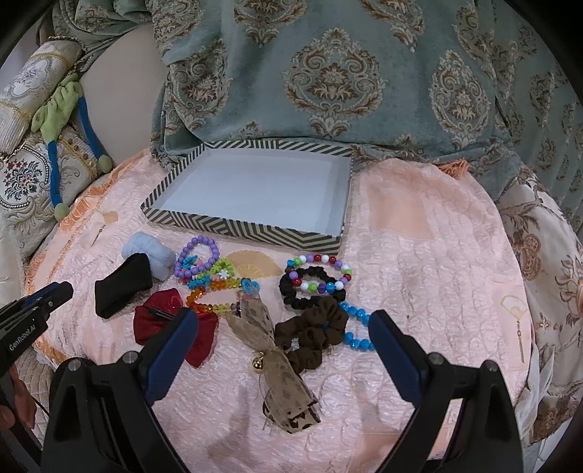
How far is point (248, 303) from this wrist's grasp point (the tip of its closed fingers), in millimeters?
85

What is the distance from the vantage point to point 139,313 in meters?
0.210

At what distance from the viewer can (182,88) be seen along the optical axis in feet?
1.259

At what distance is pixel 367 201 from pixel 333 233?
9.7cm

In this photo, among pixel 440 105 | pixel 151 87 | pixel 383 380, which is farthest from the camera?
pixel 151 87

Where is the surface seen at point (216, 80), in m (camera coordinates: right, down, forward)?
(-0.155, -0.402, 0.405)

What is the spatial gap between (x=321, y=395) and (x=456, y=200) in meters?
0.377

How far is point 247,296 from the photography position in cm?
23.5

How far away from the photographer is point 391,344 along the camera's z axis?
81 millimetres

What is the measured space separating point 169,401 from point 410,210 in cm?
40.7

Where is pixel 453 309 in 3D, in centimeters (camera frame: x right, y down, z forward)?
(19.9, 7.1, 19.5)

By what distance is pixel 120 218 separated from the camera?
0.379 meters

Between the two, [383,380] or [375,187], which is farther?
[375,187]

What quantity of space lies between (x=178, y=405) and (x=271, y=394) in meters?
0.100

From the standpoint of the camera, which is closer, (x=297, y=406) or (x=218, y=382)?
(x=297, y=406)

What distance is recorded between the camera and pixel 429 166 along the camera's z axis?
0.322 metres

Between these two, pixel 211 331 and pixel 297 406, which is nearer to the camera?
pixel 297 406

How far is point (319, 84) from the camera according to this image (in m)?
0.364

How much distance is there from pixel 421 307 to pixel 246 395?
0.660ft

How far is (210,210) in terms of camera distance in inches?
13.69

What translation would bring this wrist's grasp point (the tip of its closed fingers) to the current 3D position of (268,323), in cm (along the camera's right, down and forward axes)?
(-1.3, 3.2, 6.6)

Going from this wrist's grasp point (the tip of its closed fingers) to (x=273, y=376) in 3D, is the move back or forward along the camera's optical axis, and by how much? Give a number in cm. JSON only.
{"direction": "forward", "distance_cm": 2.7}

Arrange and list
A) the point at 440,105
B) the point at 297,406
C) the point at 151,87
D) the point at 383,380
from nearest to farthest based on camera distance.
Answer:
the point at 297,406
the point at 383,380
the point at 440,105
the point at 151,87

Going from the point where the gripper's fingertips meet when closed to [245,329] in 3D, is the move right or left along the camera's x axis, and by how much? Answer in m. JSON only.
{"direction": "left", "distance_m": 0.035}

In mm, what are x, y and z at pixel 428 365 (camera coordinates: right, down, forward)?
(55, 43, 61)

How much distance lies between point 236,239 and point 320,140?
0.923 ft

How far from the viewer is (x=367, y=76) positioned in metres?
0.326
